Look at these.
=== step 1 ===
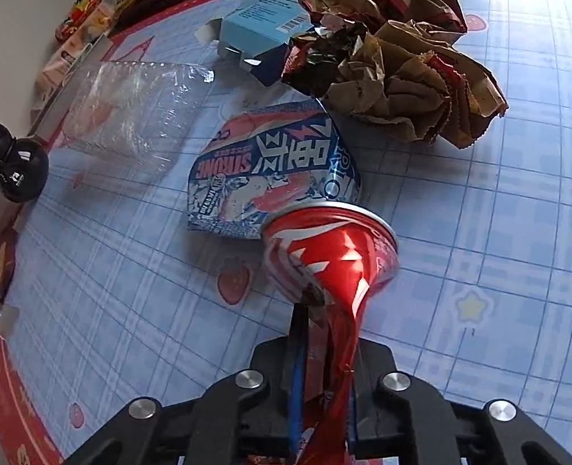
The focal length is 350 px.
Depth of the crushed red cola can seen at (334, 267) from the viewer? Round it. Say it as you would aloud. Four inches
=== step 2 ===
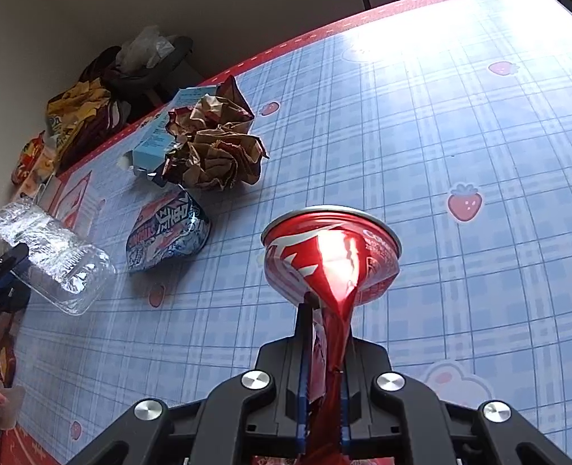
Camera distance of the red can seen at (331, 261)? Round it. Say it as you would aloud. Four inches
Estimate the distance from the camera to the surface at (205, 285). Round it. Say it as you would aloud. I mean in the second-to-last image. Nine inches
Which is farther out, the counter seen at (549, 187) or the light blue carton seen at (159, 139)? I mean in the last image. The light blue carton
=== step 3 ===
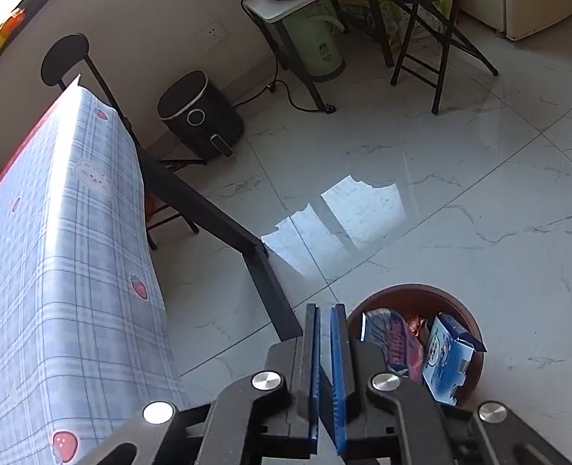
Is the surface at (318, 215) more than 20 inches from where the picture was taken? Yes
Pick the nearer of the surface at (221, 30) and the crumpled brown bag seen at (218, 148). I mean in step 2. The crumpled brown bag seen at (218, 148)
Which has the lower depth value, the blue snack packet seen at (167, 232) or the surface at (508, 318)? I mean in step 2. The surface at (508, 318)
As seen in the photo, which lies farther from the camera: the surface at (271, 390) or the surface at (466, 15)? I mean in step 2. The surface at (466, 15)
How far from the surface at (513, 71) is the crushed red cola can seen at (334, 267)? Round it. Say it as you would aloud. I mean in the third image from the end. Seven inches
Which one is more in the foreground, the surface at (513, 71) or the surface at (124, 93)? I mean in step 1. The surface at (513, 71)
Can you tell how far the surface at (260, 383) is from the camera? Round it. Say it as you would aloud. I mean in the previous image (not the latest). Three inches
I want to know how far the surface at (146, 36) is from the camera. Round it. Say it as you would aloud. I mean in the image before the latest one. Thirty-nine inches
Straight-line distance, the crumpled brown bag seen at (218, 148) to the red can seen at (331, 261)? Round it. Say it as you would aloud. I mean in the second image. Ten inches
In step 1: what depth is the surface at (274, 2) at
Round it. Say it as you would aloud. Eleven inches
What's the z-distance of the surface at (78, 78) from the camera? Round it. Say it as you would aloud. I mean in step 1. Twenty-three inches
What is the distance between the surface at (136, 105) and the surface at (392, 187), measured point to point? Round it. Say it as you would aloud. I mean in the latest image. Forty-two inches
